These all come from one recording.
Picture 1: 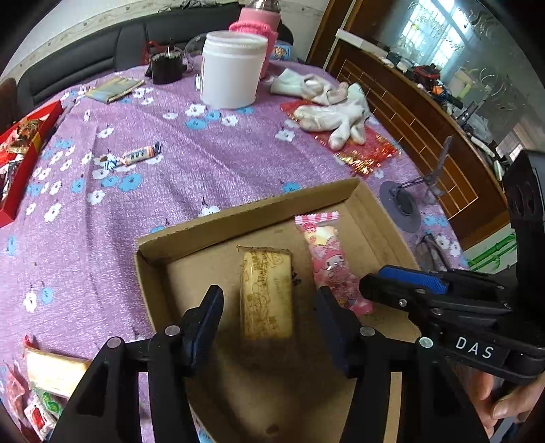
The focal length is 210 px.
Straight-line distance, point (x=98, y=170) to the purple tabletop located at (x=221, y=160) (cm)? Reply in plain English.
I'd say 14.2 cm.
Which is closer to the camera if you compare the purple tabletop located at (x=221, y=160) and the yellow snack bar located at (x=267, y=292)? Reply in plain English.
The yellow snack bar, I think.
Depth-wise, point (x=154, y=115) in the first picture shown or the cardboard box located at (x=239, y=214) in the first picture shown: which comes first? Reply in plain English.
The cardboard box located at (x=239, y=214) in the first picture shown is in front.
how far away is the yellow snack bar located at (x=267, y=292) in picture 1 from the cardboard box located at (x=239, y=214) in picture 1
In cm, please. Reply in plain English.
Around 5.8 cm.
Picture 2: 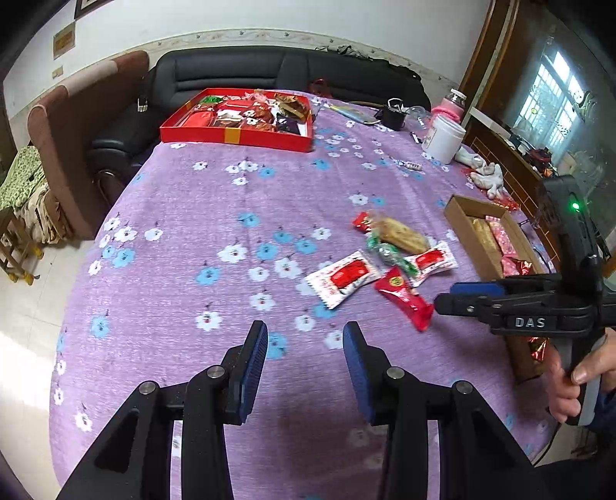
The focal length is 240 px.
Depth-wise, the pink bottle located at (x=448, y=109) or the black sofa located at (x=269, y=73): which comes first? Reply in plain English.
The pink bottle.
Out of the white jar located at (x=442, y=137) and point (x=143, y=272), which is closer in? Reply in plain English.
That's point (x=143, y=272).
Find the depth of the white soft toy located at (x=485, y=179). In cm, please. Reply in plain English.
Approximately 44.7 cm.
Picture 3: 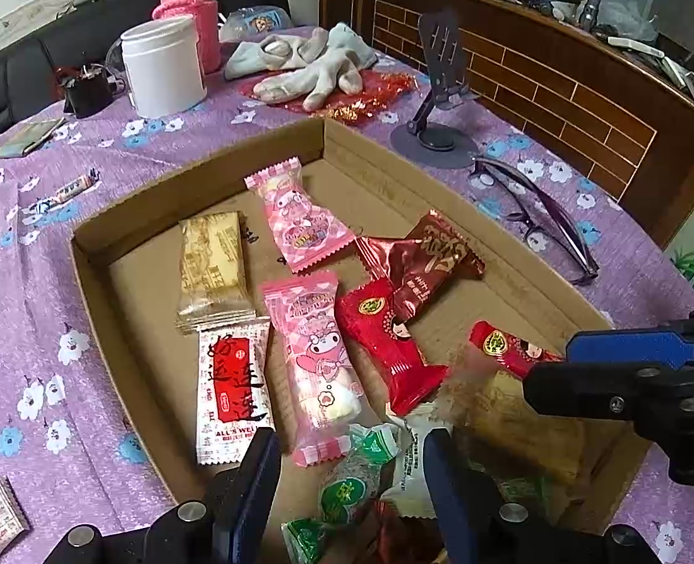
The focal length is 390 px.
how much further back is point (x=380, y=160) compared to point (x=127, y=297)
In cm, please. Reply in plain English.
Point (x=380, y=160) is 5.1 cm farther back.
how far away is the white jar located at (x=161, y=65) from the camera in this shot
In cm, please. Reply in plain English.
Roughly 32.2 cm.
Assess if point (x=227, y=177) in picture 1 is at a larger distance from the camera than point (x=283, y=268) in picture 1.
yes
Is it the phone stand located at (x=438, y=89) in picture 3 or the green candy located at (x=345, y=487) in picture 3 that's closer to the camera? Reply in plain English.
The green candy, by the look of it.
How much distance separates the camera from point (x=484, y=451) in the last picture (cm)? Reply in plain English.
Depth: 14.8 cm.
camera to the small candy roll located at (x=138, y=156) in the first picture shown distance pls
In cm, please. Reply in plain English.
I'd say 18.0 cm.
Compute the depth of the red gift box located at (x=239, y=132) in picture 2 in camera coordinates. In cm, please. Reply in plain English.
Depth: 32.2 cm.
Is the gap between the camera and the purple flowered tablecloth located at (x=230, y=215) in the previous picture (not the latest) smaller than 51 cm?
yes
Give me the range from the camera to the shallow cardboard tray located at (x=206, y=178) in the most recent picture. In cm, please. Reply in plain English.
The shallow cardboard tray located at (x=206, y=178) in the most recent picture sits about 25.0 cm away.
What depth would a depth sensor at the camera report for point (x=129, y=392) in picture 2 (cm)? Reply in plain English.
Close to 12.7 cm.
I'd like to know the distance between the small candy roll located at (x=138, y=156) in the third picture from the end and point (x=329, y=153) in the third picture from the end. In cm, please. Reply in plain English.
I get 22.8 cm.
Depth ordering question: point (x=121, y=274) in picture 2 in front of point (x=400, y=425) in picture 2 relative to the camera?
no
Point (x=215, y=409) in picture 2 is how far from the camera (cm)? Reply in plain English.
Close to 6.0 cm.
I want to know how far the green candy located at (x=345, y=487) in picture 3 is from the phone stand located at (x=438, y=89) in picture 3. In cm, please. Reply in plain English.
I get 28.9 cm.
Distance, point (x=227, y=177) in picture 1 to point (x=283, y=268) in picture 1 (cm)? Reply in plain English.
Estimated: 10.2 cm.
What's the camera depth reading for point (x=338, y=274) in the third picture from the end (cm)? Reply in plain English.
15.6 cm, roughly.
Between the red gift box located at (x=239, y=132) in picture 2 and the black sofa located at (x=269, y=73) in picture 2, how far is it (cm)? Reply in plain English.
approx 116.7 cm
